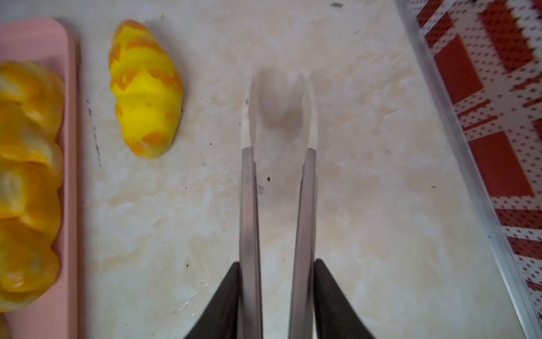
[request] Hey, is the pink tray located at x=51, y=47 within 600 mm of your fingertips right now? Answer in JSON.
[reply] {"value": true}
